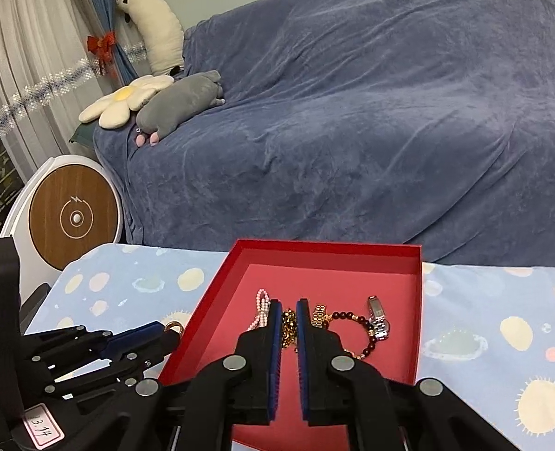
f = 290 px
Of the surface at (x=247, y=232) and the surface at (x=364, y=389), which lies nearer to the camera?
The surface at (x=364, y=389).
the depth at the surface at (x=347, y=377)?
7.1 cm.
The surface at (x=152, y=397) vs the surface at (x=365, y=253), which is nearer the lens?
The surface at (x=152, y=397).
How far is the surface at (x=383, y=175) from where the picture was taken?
71.0 cm.
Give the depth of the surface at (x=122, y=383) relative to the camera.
12.6 cm.
